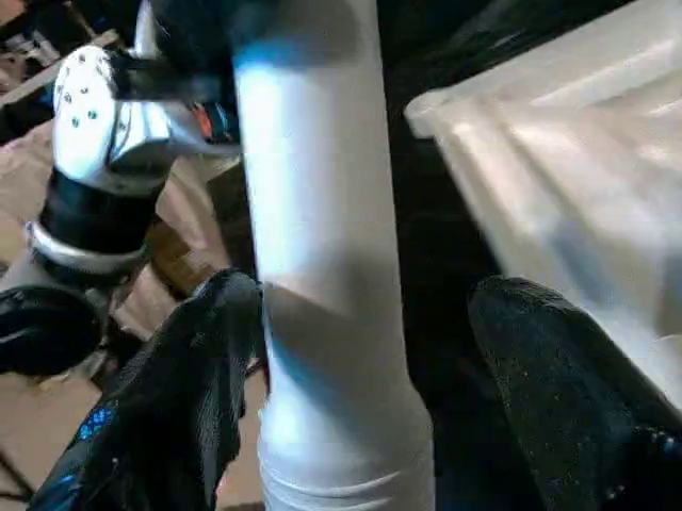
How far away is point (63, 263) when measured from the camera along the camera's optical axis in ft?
0.84

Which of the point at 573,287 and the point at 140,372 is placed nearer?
the point at 140,372

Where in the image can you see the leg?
(319,267)

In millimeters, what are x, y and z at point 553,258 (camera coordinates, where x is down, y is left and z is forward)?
(2, -146, 288)

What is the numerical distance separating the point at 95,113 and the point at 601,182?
0.34 m

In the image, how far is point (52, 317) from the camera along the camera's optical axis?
26.5 cm

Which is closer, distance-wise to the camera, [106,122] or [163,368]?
[163,368]

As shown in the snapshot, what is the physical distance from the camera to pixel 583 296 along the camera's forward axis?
0.26m

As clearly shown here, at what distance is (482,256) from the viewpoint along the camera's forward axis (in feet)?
1.13

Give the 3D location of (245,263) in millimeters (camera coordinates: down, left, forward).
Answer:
(9, 105, 479)

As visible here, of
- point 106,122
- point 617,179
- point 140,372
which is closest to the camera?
point 140,372

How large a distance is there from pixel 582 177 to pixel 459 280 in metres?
0.13

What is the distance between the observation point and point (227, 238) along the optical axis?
52.9cm

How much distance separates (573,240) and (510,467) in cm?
15.7

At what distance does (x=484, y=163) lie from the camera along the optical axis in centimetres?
38.6

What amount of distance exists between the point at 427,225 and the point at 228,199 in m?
0.31

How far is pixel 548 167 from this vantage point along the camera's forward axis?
1.165ft

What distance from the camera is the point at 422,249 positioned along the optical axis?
15.01 inches
